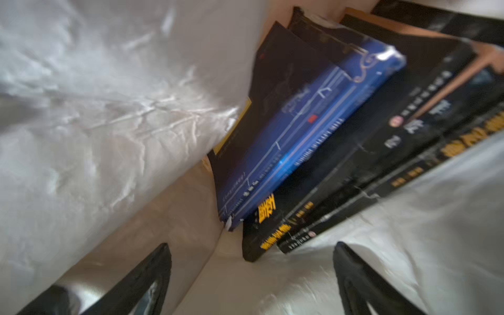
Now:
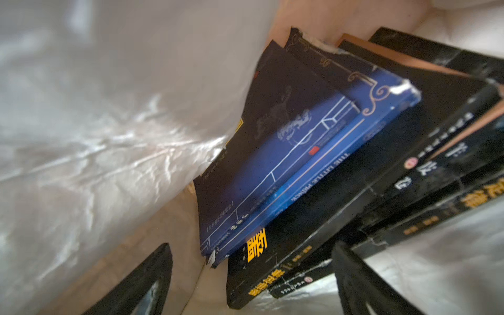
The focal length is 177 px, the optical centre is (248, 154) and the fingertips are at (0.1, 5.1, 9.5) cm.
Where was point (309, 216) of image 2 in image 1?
[310, 177]
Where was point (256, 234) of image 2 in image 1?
[265, 199]
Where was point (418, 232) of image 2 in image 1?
[405, 183]
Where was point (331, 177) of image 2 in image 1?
[329, 142]
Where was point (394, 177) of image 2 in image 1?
[382, 135]
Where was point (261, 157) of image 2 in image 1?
[267, 131]
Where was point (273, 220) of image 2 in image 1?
[280, 185]
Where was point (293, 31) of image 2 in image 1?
[296, 10]
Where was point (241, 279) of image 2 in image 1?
[254, 236]
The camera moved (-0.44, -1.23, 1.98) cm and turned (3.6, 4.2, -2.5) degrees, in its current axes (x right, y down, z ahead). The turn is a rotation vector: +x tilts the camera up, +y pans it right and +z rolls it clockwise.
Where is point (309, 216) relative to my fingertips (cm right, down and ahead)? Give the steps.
Match in image 1: (310, 177)
Lens distortion: small, but non-square pixels can throw off triangulation
Estimated depth ≈ 12.3 cm
Right of the camera ≈ 4.2 cm
Down from the camera ≈ 4.1 cm
From the fingertips = (right, down, depth) − fingertips = (4.2, 4.1, 12.3) − (0.1, 5.1, 9.5) = (4.1, -1.0, 2.8) cm
If I closed now, would that point be between the fingertips? no
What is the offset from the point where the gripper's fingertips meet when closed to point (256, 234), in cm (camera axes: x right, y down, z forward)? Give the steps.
Match in image 1: (265, 199)
Lens distortion: small, but non-square pixels can throw off triangulation
Estimated depth ≈ 16.1 cm
Right of the camera ≈ 0.7 cm
Down from the camera ≈ 6.8 cm
From the fingertips = (right, down, depth) − fingertips = (0.7, 6.8, 16.1) − (0.1, 5.1, 9.5) = (0.6, 1.7, 6.6) cm
If I closed now, would that point be between the fingertips? no
